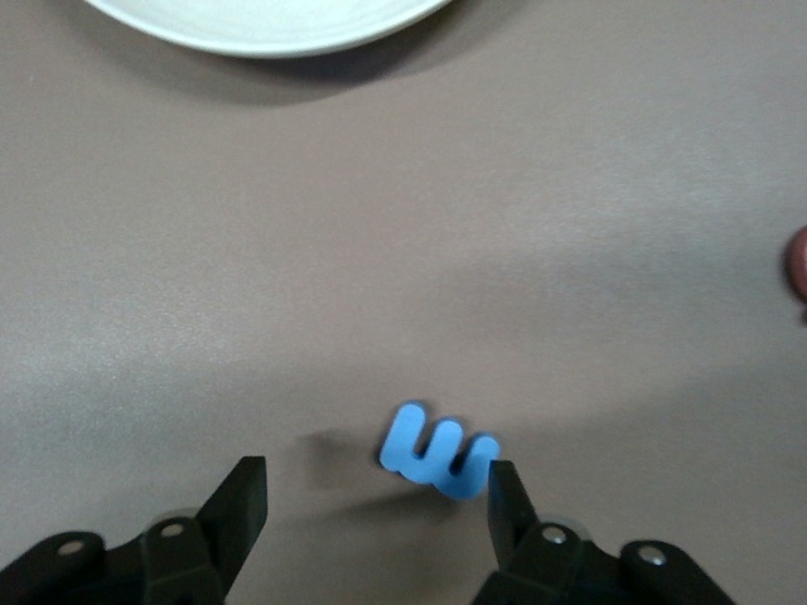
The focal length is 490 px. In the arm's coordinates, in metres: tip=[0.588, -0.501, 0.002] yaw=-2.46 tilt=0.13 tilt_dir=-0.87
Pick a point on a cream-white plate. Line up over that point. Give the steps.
Cream-white plate: pixel (242, 28)
Going straight down, the gripper lands at: (378, 485)
Error right in the image ≈ -0.043 m
Error up in the image ≈ 0.158 m
Image right, in the arm's axes = (cos(yaw), sin(yaw)) = (cos(-2.46), sin(-2.46)) = (-0.777, -0.630)
Image up, in the arm's axes = (-sin(yaw), cos(yaw)) = (0.630, -0.777)
Move = error right * image right + error up * image up = -0.043 * (-0.777, -0.630) + 0.158 * (0.630, -0.777) = (0.133, -0.096) m
New position = tip + move = (0.588, -0.501) + (0.133, -0.096) = (0.721, -0.597) m
Length of the move = sqrt(0.133^2 + (-0.096)^2) = 0.164 m
Lined up to begin with (within 0.02 m)? 0.164 >= 0.02, so no
